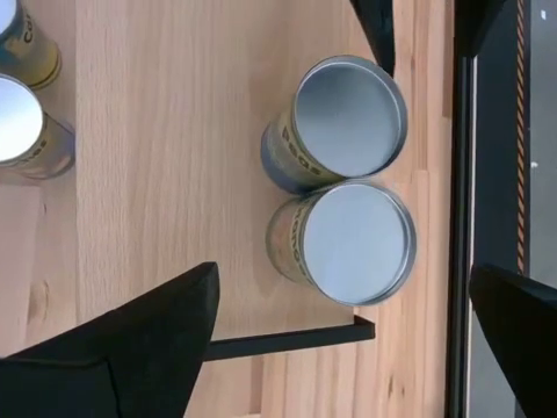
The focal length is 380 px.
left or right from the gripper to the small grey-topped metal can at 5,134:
left
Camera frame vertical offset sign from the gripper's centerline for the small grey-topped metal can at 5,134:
up
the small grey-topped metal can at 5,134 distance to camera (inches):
11.0
